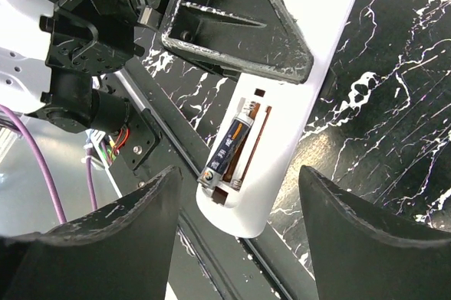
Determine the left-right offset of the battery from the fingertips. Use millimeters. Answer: left 13 mm
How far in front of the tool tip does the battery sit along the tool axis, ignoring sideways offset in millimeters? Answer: 6 mm
